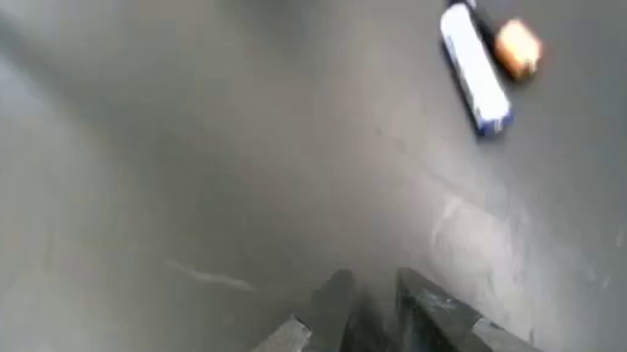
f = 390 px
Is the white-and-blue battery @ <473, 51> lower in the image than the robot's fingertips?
no
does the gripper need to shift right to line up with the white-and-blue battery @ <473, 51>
yes
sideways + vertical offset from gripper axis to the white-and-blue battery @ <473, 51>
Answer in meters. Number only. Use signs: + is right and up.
(0.03, 0.06)
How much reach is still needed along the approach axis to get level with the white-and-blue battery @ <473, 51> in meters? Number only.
0.04
